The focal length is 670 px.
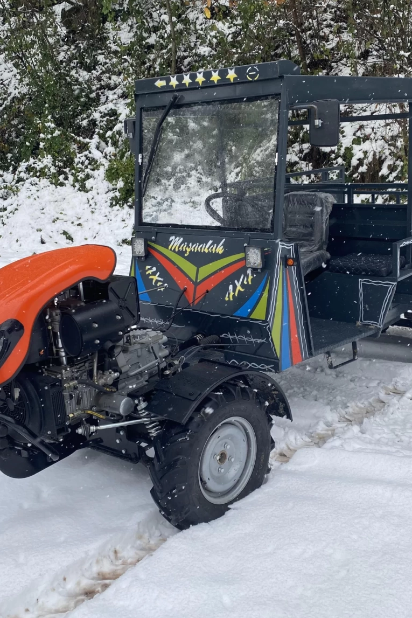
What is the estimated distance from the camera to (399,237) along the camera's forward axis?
16.9ft

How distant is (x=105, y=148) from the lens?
12.4 meters

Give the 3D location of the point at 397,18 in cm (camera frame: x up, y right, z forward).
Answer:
(429, 283, 989)

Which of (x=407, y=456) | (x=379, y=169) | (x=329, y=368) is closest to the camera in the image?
(x=407, y=456)

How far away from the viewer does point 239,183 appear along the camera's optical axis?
387 centimetres

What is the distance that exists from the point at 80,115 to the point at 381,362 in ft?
31.0

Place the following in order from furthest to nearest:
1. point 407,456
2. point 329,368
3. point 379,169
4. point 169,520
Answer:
point 379,169 → point 329,368 → point 407,456 → point 169,520

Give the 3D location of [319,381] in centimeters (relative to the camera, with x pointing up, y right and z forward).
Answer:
(-56, 87, 514)

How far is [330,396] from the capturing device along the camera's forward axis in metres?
4.83

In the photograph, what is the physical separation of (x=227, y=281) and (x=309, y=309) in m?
1.03

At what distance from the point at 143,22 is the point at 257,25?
9.34 feet

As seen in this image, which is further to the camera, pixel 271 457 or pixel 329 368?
pixel 329 368

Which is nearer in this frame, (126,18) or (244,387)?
(244,387)

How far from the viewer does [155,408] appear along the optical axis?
10.6ft

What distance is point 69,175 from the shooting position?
12.3 metres

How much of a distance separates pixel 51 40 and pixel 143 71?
8.21 ft

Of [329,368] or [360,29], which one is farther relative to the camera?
[360,29]

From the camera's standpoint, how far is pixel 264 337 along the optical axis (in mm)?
3823

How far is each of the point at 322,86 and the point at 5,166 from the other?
10.4 metres

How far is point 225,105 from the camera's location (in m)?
3.83

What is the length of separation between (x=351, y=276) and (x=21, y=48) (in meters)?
11.0

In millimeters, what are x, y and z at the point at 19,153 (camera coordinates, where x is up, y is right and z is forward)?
(2963, -3567, 13020)

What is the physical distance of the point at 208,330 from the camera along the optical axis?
4.04 m
